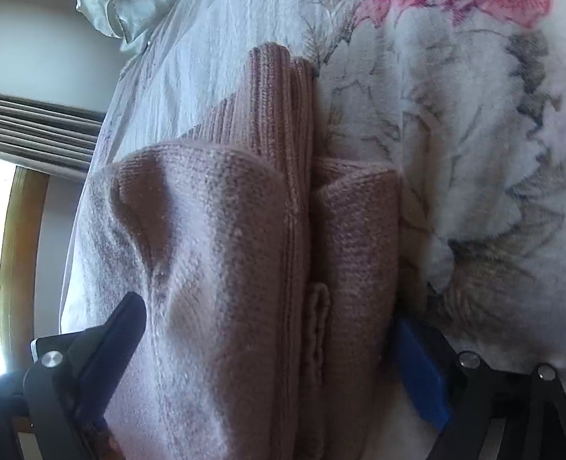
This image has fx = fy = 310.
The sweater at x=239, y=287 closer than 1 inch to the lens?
No.

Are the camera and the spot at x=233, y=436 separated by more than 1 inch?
Yes.

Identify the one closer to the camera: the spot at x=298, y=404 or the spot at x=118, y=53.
The spot at x=298, y=404.

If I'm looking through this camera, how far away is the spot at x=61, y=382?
About 2.2 inches.

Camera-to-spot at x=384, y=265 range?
About 3.3 inches.

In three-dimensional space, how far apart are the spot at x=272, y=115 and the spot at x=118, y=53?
About 78.0 inches.

